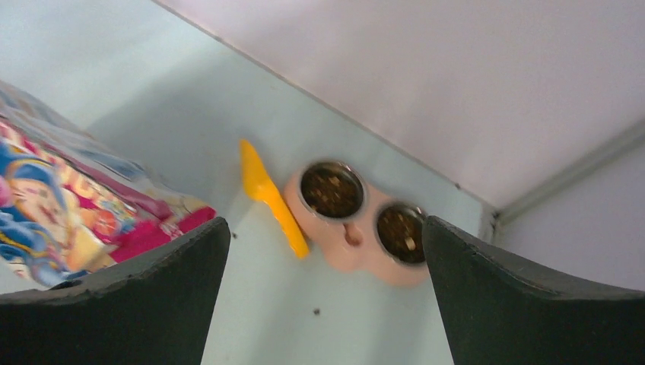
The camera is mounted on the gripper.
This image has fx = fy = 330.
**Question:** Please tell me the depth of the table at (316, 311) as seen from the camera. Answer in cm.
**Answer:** 50.3 cm.

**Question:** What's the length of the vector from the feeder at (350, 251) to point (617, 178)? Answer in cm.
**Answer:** 45.9 cm.

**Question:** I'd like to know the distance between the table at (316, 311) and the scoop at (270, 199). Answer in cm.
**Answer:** 19.1 cm.

